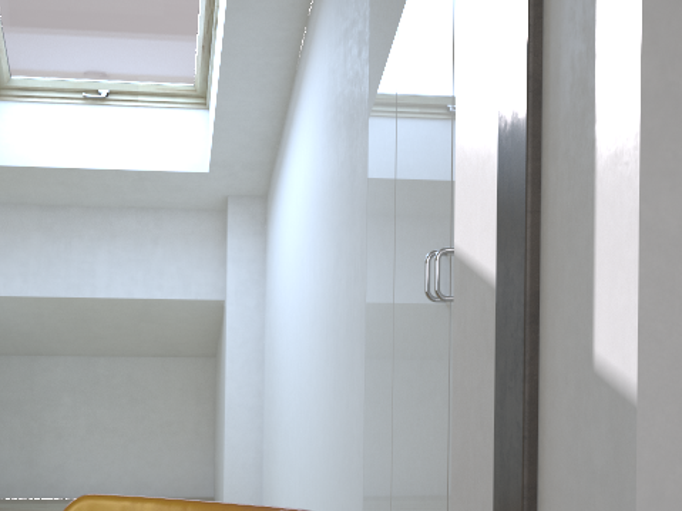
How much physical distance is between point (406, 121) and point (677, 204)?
2.00 meters

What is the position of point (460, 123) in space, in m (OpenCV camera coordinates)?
(0.20, -0.22, 2.07)

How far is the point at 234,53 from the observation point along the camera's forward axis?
5.47 meters

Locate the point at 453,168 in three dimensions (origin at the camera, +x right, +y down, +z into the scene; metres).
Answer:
(0.24, -0.19, 2.75)

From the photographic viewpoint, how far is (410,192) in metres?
3.19

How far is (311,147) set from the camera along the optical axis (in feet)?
16.7

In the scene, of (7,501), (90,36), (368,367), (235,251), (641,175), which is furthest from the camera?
(7,501)

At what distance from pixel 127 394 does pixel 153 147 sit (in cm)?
181

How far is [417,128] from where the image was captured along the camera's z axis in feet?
10.3

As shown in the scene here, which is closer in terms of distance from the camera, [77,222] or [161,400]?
[77,222]

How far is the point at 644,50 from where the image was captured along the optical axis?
1.31 metres

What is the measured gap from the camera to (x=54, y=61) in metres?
6.16

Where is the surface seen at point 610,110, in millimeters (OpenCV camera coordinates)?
(296, -159, 1392)

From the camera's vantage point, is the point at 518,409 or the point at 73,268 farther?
the point at 73,268

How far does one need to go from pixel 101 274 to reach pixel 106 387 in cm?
106

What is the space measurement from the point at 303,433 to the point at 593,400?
12.3 feet

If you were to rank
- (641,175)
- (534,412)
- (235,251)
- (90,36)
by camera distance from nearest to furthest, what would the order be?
(641,175) → (534,412) → (90,36) → (235,251)

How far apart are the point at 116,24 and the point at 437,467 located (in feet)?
12.0

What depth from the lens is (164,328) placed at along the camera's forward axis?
7134 millimetres

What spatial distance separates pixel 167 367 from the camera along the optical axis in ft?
24.8

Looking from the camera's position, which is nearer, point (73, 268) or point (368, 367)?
point (368, 367)

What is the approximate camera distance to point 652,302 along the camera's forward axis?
1296mm

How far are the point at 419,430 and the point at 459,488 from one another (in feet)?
3.32
